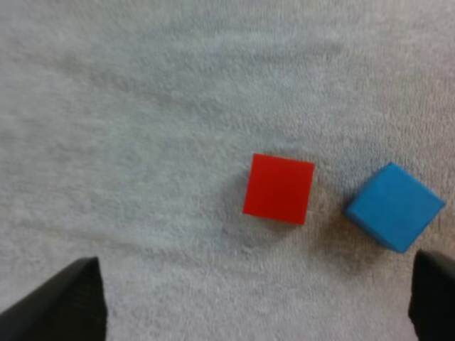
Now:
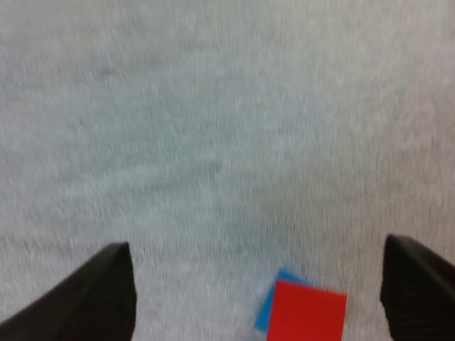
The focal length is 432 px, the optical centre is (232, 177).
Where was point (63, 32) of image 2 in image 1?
out of view
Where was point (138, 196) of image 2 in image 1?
[247, 64]
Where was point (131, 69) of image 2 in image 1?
out of view
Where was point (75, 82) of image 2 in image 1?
out of view
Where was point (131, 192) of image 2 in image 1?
[240, 59]
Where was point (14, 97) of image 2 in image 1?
out of view
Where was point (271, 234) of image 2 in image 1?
[377, 132]
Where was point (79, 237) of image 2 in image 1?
[182, 94]
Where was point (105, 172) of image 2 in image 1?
[217, 32]
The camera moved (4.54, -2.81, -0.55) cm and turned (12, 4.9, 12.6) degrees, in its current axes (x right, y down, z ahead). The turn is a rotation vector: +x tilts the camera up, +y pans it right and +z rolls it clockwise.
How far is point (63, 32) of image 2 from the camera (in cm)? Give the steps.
In image 1: out of view, so can't triangulate
Depth ≈ 37.9 cm
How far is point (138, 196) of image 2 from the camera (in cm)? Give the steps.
In image 1: (247, 64)
Lens distortion: small
Without the rotation = (247, 64) rotated by (-12, -4.9, -12.6) degrees = (196, 160)
Shift in x = 196 - 138 = 58 px
Pixels from centre = 196 - 232 = -36 px
Depth = (focal length * move right - pixels from centre * move ahead) / shift = (432 * 4.54 - (-36) * (-0.55)) / 58 = (1961.28 - 19.8) / 58 = 1941.48 / 58 = 33.5 cm
